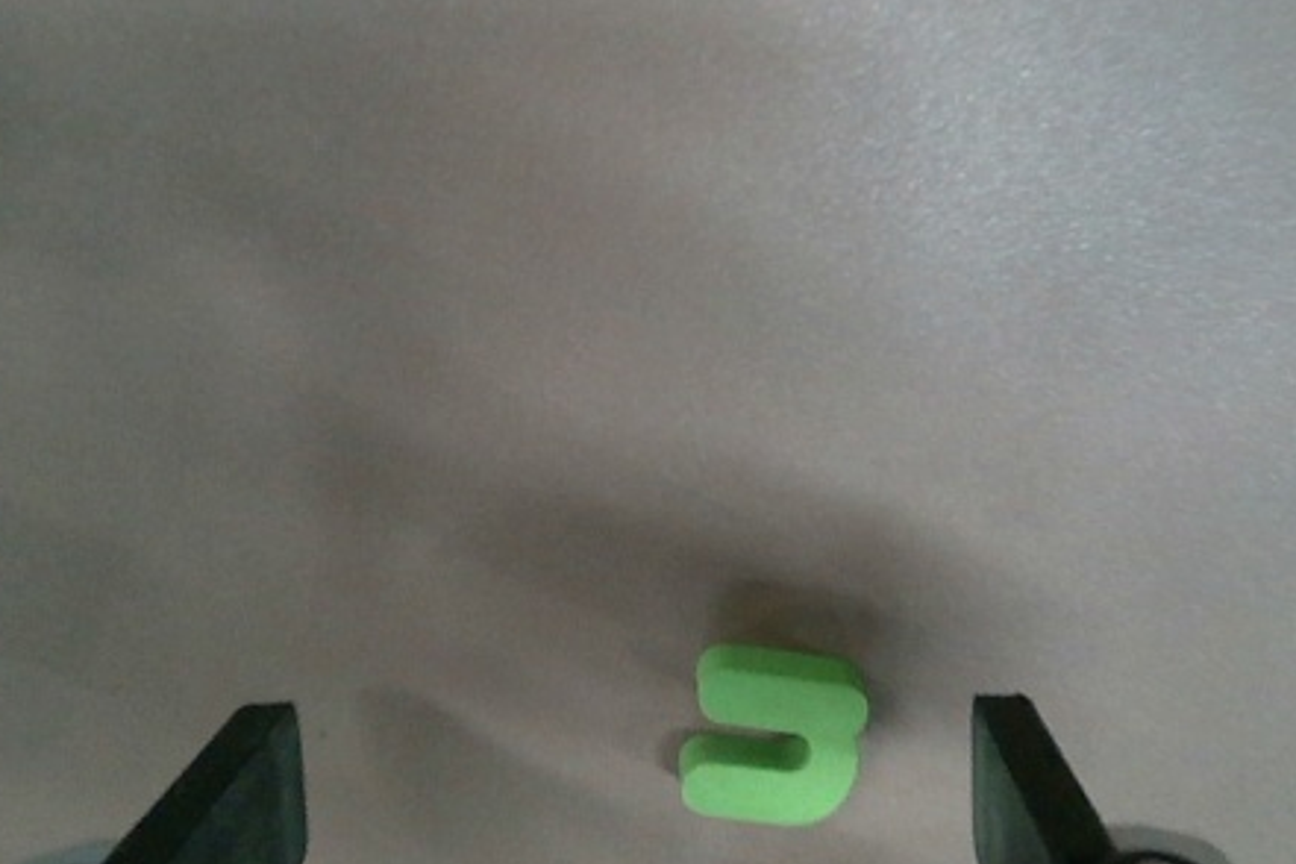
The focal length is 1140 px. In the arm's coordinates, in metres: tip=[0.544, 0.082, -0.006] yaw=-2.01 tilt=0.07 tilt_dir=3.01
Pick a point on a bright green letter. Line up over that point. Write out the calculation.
Bright green letter: at (777, 718)
Where the gripper would land: (639, 709)
Gap right in the image: about 0.020 m
Gap up in the image: about 0.003 m
Image right, in the arm's axes = (cos(yaw), sin(yaw)) = (cos(-2.01), sin(-2.01)) = (-0.425, -0.905)
Image up, in the arm's axes = (-sin(yaw), cos(yaw)) = (0.905, -0.425)
Move = gap right * image right + gap up * image up = 0.020 * (-0.425, -0.905) + 0.003 * (0.905, -0.425) = (-0.006, -0.019) m
Goal = tip + move = (0.544, 0.082) + (-0.006, -0.019) = (0.538, 0.063) m
Length of the move = sqrt((-0.006)^2 + (-0.019)^2) = 0.01992 m
Lined up before moving (within 0.02 m)? 0.01992 < 0.02, so yes
